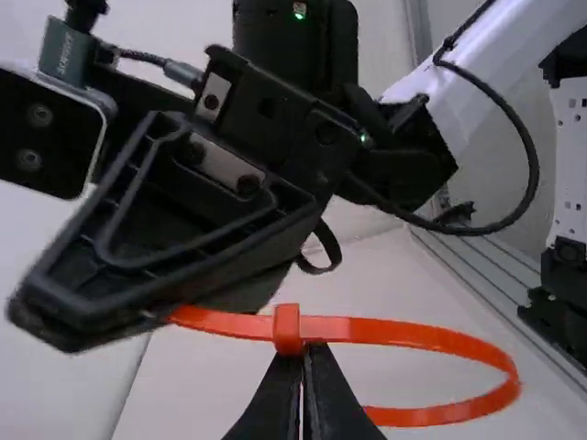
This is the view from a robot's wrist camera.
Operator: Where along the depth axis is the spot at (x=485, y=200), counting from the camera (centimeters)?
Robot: 99.2 cm.
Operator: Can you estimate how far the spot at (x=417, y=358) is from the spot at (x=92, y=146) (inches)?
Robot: 22.2 in.
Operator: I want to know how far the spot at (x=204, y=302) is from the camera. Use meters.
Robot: 0.092 m.
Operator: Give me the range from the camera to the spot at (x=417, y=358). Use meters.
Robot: 0.567 m.
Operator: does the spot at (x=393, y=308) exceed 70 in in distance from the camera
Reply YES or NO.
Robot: NO.
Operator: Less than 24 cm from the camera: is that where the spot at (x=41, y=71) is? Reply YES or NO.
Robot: YES.
